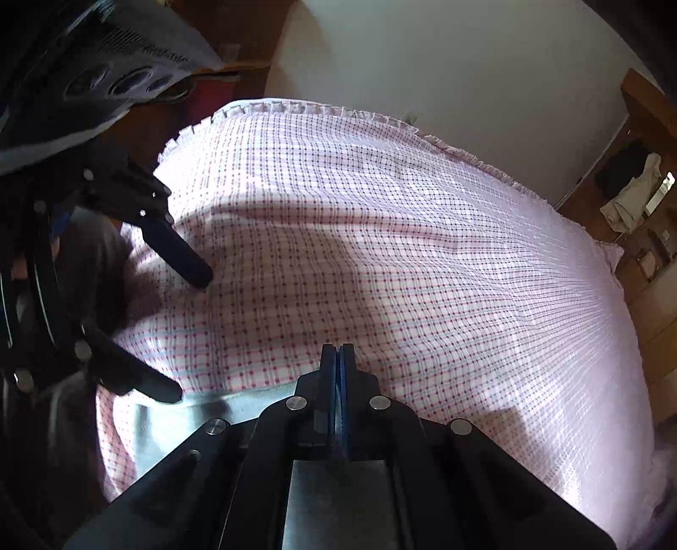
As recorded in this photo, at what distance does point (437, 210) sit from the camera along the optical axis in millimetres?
252

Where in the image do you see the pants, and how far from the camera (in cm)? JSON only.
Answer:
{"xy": [177, 416], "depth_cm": 10.5}

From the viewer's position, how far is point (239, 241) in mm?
167

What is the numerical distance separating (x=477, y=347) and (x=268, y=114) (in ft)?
1.14

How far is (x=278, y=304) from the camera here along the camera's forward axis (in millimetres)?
150

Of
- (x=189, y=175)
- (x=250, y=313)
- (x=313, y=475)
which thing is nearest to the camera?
(x=313, y=475)

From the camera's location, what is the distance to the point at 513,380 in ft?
0.57

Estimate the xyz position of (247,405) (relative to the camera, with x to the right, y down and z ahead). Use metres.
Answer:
(-0.046, 0.060, 0.116)

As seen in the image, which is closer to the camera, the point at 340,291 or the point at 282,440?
the point at 282,440

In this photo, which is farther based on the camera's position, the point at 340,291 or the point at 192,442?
the point at 340,291

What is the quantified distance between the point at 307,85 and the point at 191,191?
46.54 inches

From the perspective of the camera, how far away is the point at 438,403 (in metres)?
0.14

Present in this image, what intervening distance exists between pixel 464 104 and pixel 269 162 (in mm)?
1538

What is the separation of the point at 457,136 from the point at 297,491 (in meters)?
1.79

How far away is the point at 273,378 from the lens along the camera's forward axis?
12.6 cm

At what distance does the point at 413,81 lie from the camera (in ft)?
3.27

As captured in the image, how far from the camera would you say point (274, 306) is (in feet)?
0.49

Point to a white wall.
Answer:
[444, 63]

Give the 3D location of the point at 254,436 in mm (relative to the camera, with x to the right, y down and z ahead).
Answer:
(-24, 43, 62)
